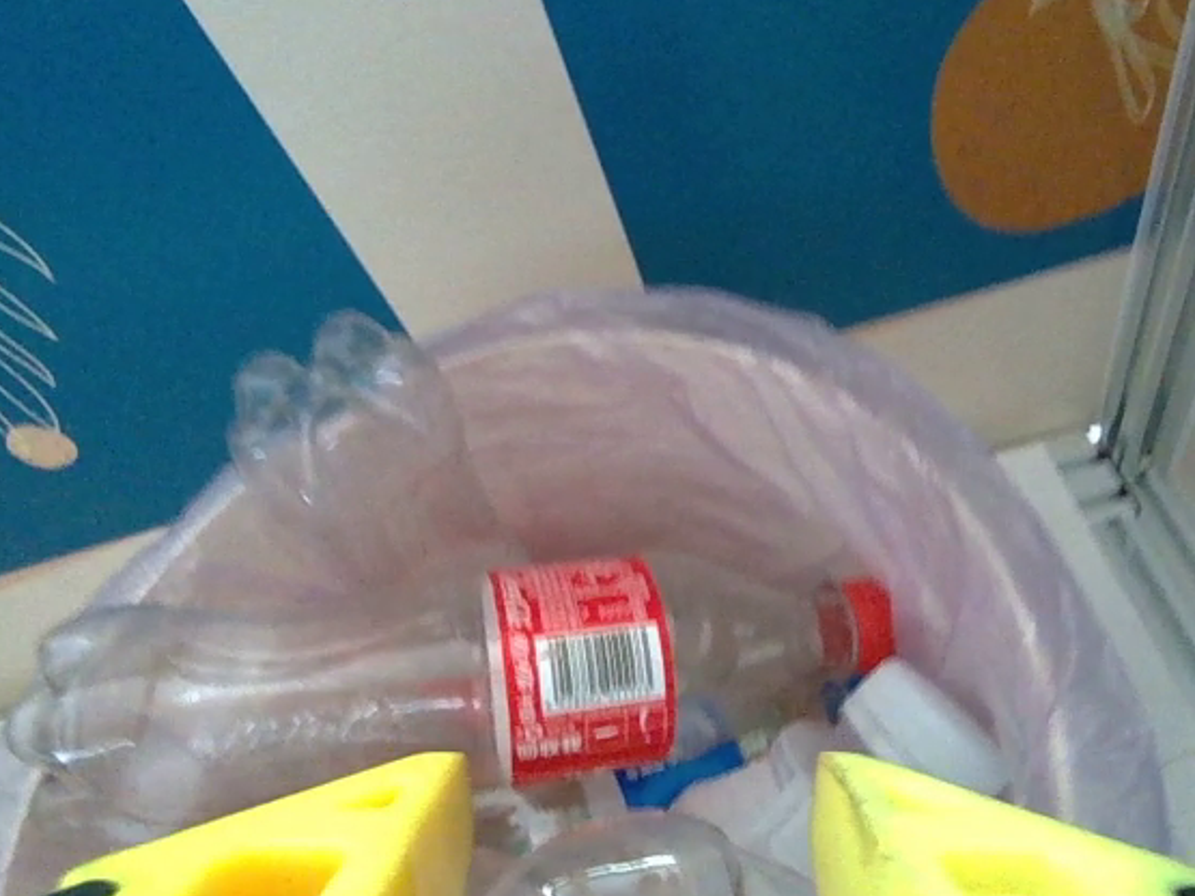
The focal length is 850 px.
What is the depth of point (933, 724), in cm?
20.4
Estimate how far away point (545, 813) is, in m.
0.248
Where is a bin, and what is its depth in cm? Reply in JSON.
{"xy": [980, 472], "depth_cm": 19.8}
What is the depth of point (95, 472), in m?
0.490
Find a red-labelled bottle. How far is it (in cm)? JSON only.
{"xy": [582, 666], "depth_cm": 22.1}
